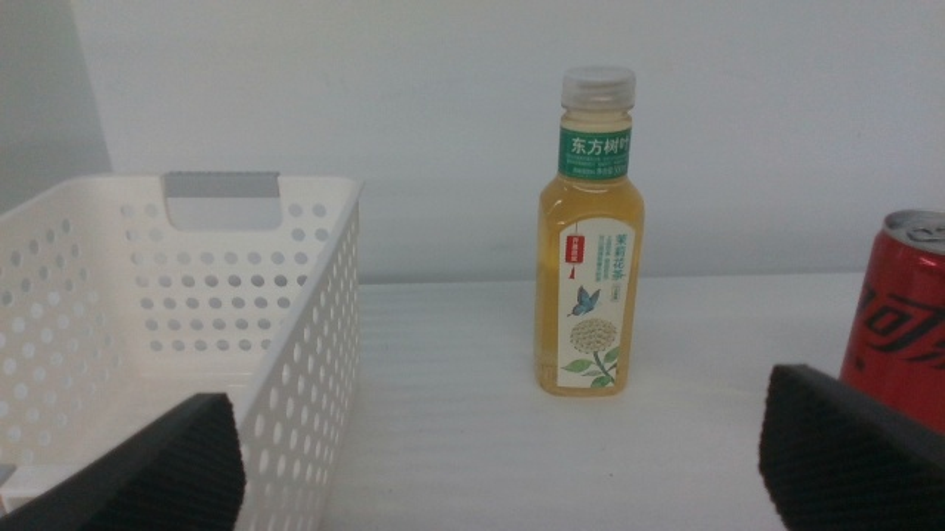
<question>How far off is the red soda can from whoever took this picture?
1) 115 cm
2) 220 cm
3) 31 cm
4) 60 cm</question>
<answer>3</answer>
<question>Before I do anything, I need to know how wide the bottle is.
1) 6 cm
2) 3 cm</question>
<answer>1</answer>
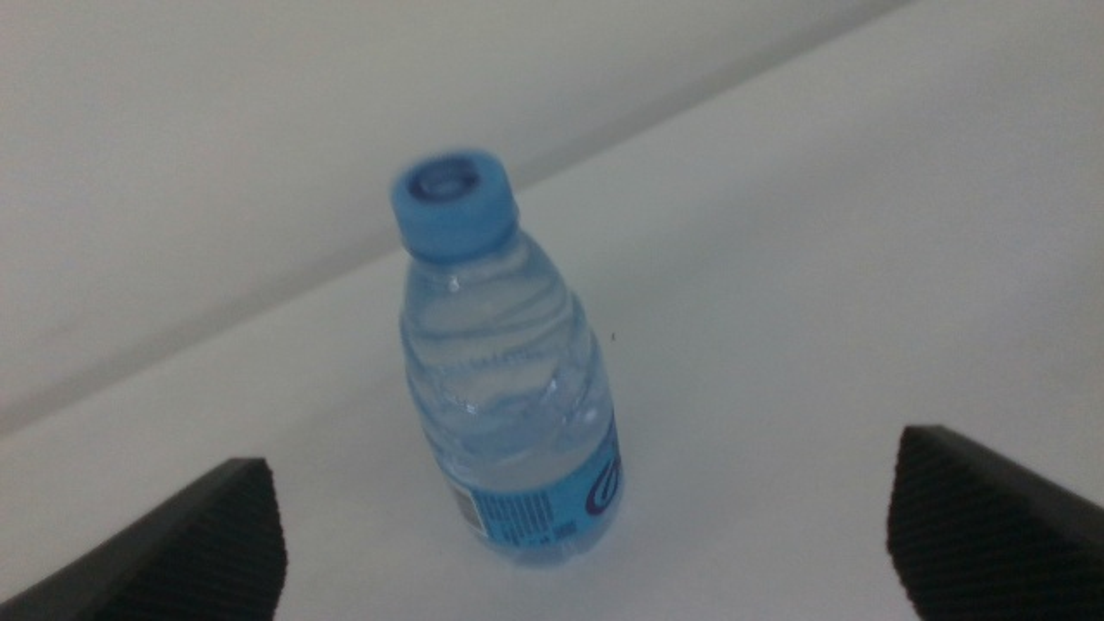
<question>How far off is the bottle from whoever took this picture?
1) 45 cm
2) 22 cm</question>
<answer>2</answer>
<question>Before I do anything, I need to know how wide the blue cap is.
1) 3 cm
2) 5 cm</question>
<answer>1</answer>
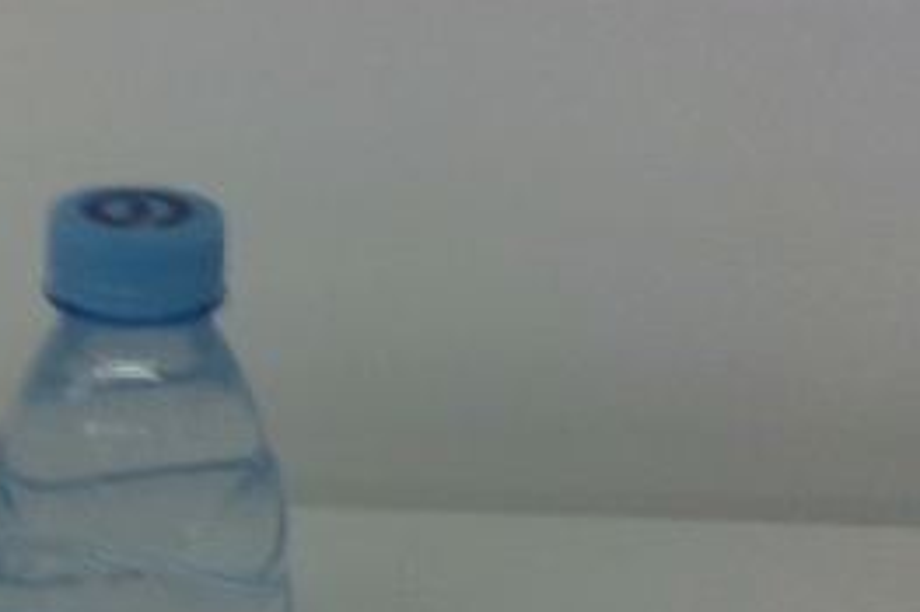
<question>How far off is the blue cap from whoever took this picture?
1) 25 cm
2) 13 cm
3) 7 cm</question>
<answer>1</answer>
